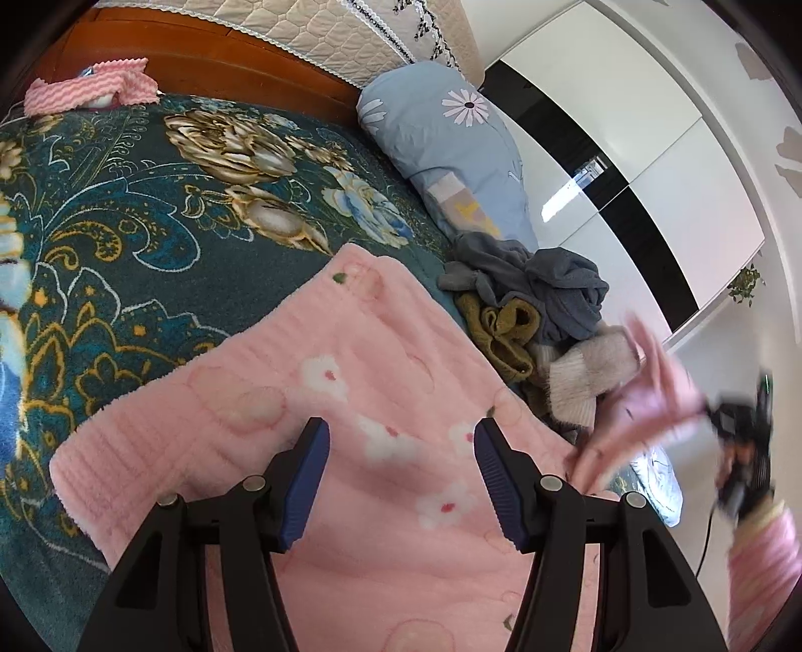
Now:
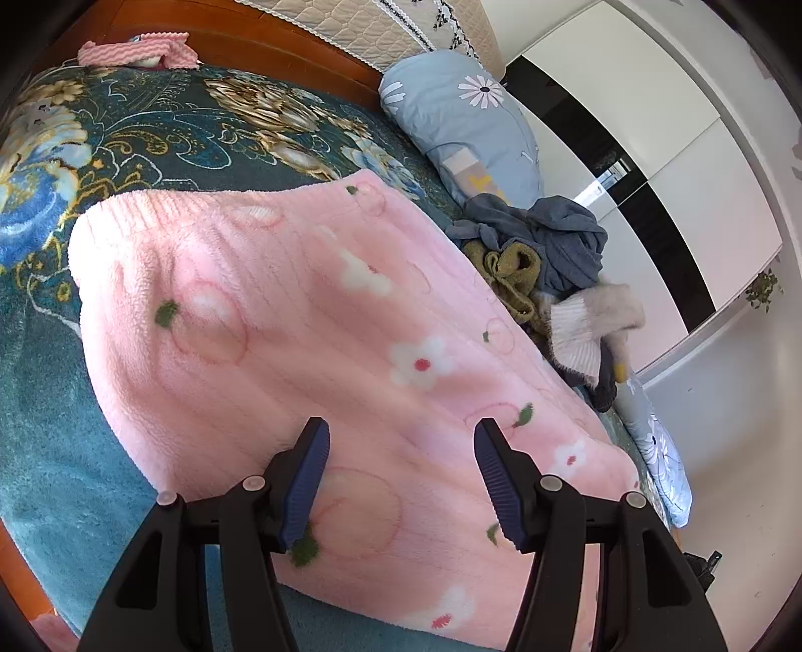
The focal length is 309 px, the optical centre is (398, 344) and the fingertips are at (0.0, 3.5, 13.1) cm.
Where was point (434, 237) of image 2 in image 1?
[434, 316]
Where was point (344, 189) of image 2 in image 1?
[333, 280]
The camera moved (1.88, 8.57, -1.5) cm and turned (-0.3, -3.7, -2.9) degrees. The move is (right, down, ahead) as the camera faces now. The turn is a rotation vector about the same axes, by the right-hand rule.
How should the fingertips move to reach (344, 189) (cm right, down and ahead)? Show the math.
Match in image 1: (333, 280)
Lens distortion: too large to triangulate
Depth by eye ~ 24.6 cm
Right of the camera ~ -4.8 cm
Down from the camera ~ -13.7 cm
Offset = (right, down, depth) - fingertips = (-4.8, -13.7, 24.6) - (0.0, 3.5, 13.1) = (-4.8, -17.2, 11.5) cm
Between the fingers? no
